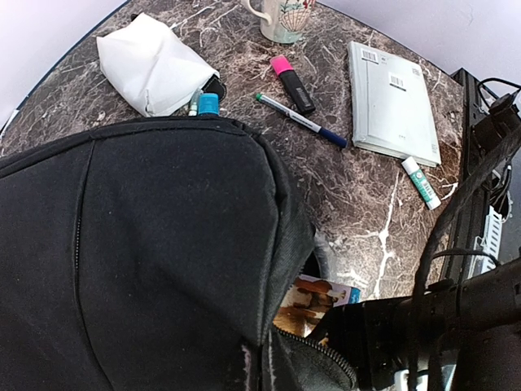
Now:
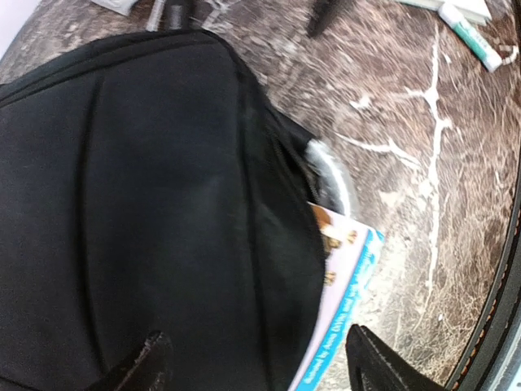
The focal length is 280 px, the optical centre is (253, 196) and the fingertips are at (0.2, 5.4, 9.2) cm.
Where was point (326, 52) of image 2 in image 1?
[317, 201]
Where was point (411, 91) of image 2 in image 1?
[370, 232]
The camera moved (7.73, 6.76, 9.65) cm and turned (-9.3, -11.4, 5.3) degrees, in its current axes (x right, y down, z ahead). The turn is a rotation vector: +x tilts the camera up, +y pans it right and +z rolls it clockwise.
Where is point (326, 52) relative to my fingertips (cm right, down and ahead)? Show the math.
Match in image 1: (317, 201)
Lens distortion: too large to triangulate
Depth ≈ 21.7 cm
Right of the camera ≈ 6.4 cm
Down from the camera ≈ -12.6 cm
Offset = (right, down, depth) − fingertips = (6.4, -12.6, 21.7) − (0.2, 5.4, 9.2) = (6.2, -18.0, 12.5) cm
Between the fingers? no
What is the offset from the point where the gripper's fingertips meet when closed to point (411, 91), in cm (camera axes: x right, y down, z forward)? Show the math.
Match in image 1: (370, 232)
Lens distortion: too large to triangulate
Depth ≈ 20.3 cm
Right of the camera ≈ 13.6 cm
Down from the camera ≈ -9.0 cm
Offset = (right, down, depth) − fingertips = (13.6, -9.0, 20.3) − (0.2, 5.4, 9.2) = (13.4, -14.4, 11.1) cm
Between the fingers? no
